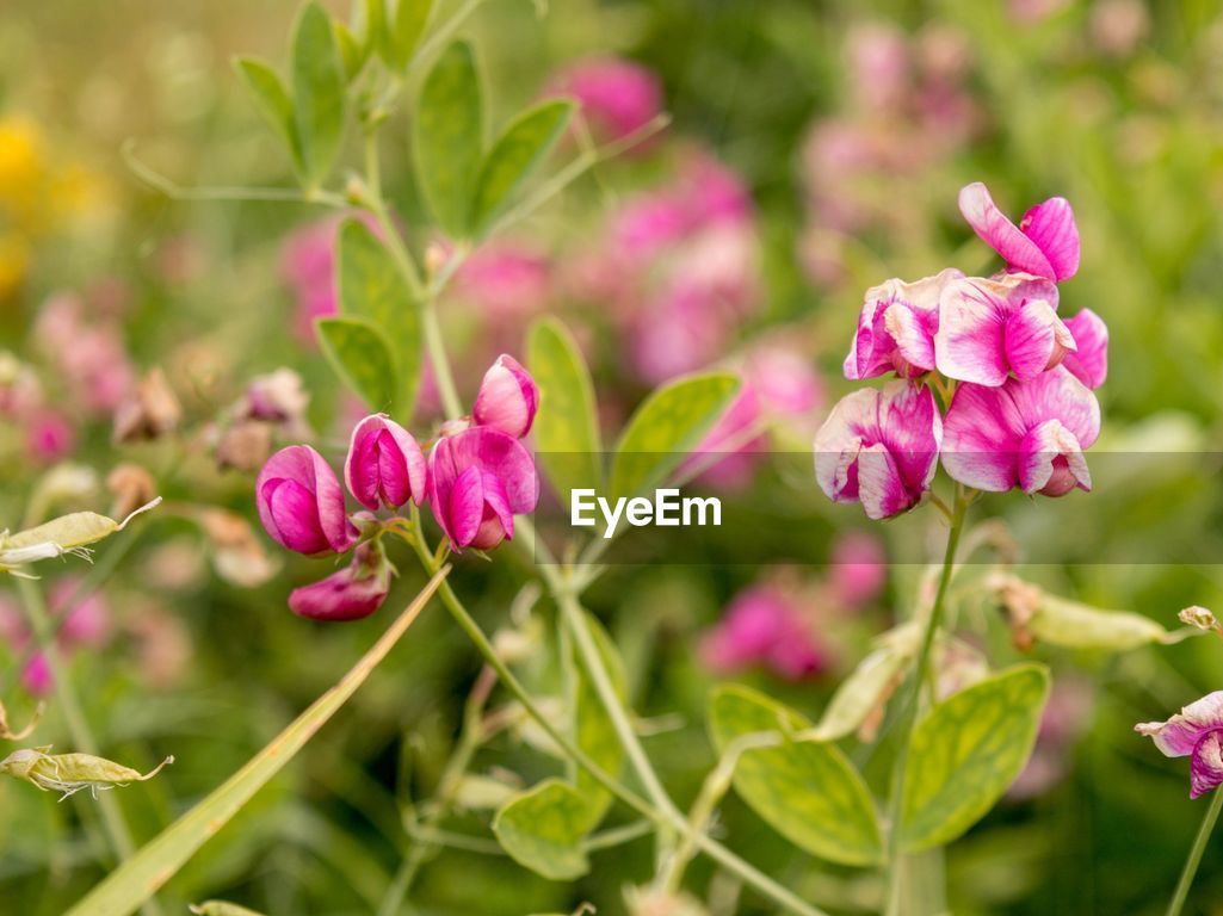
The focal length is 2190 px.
Measured across, the pink flower cluster located at [987, 370] comes to 0.032 m.
Measured across, the oval green leaf located at [449, 137] comes to 0.009 m.
Measured across, the green leaf located at [381, 305] comes to 0.010 m.
Measured across, the pink flower located at [1021, 435] comes to 0.017 m.
End to end, the oval green leaf located at [449, 137] spans about 0.026 m.
From the camera's viewpoint, the closer of the pink flower cluster located at [987, 370] and the green leaf located at [381, 305] is the pink flower cluster.
From the pink flower located at [1021, 435] to the green leaf located at [381, 305] it is 0.104 m.
